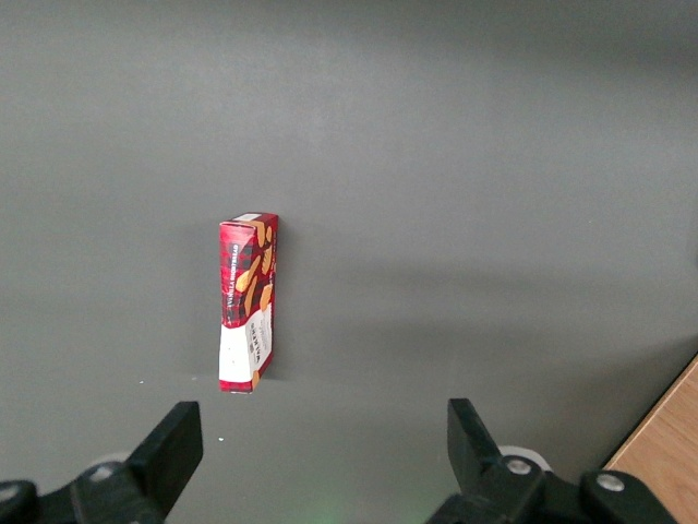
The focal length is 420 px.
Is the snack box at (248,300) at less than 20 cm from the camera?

No.

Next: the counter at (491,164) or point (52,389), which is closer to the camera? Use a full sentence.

Of the counter at (491,164) and point (52,389), the one in front from the camera's view is the counter at (491,164).

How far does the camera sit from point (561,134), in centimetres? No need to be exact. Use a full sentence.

The camera sees point (561,134) at a depth of 51 cm.

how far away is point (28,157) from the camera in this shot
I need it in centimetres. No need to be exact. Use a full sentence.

The range from the camera to point (28,157) is 52 cm.

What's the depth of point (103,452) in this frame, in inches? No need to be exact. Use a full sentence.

Looking through the camera, point (103,452) is about 25 in away.

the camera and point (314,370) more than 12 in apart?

Yes.

